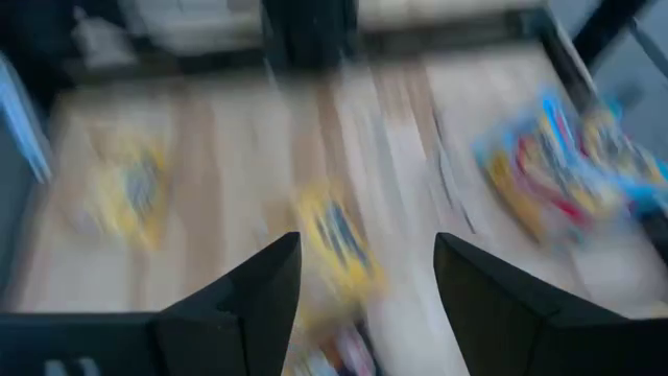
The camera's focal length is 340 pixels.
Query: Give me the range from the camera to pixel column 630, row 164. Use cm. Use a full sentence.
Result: The camera depth at pixel column 630, row 164 is 35.9 centimeters.
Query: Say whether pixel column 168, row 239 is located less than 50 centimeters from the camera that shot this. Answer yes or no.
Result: Yes.
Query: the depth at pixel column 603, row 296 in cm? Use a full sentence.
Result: Pixel column 603, row 296 lies at roughly 36.3 centimeters from the camera.
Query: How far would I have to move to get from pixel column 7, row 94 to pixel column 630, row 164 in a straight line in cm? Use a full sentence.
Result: Pixel column 630, row 164 lies at a distance from pixel column 7, row 94 of about 72.2 centimeters.
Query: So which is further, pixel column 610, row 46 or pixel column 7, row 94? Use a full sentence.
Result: Of pixel column 610, row 46 and pixel column 7, row 94, the one sitting further away is pixel column 610, row 46.
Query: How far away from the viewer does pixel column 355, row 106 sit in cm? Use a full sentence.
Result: From where the picture was taken, pixel column 355, row 106 is about 47.4 centimeters away.
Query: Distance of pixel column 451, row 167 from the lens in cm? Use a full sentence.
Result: From the viewpoint of this photo, pixel column 451, row 167 is 43.3 centimeters away.
